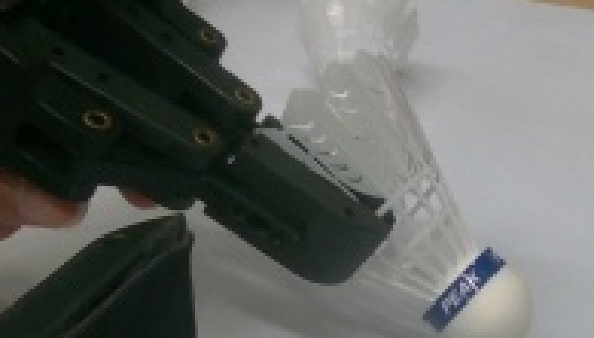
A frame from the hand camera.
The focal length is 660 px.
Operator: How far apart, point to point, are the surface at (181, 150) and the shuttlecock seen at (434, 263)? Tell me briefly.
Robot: About 66 millimeters, straight-line.
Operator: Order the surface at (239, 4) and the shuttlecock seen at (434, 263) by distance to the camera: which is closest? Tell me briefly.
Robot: That would be the shuttlecock seen at (434, 263).
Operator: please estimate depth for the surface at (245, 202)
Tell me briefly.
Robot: Depth: 154 millimeters.
